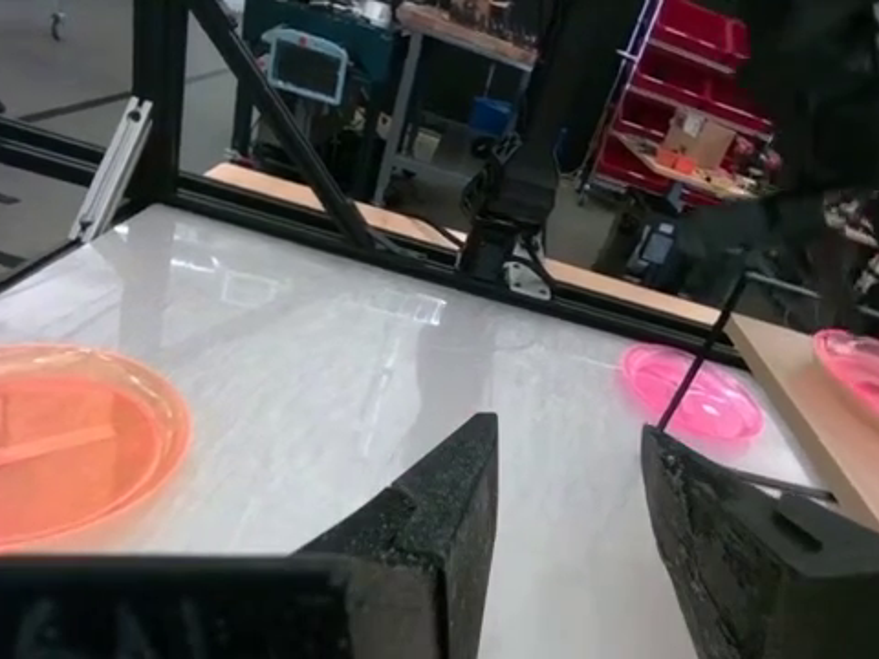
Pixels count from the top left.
Measure the sideways offset of the translucent orange plate at (24, 440) from the jaws.
A. left 27.5 centimetres
B. right 27.5 centimetres
A
What forward advance puts the fingertips level with the translucent orange plate at (24, 440)?
A. 4.6 centimetres
B. 36.9 centimetres
C. 18.4 centimetres
D. 9.2 centimetres
C
Based on the hand-eye camera, up or down to aim at the translucent orange plate at (24, 440)?
A. up
B. down
B
